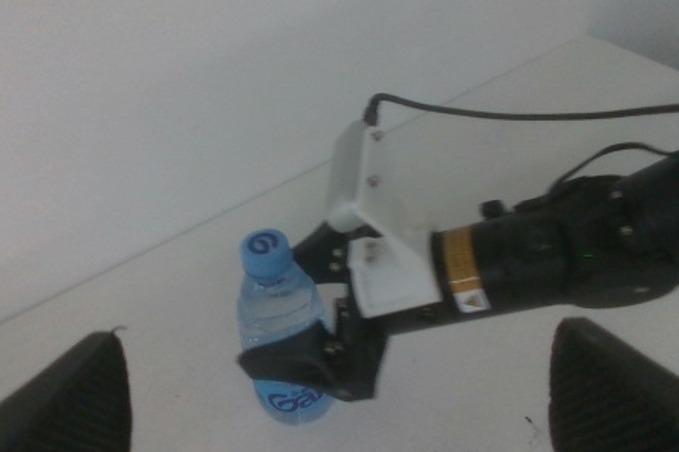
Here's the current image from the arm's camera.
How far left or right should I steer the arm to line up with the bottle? 1.0 inches left
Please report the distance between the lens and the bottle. 16.6 inches
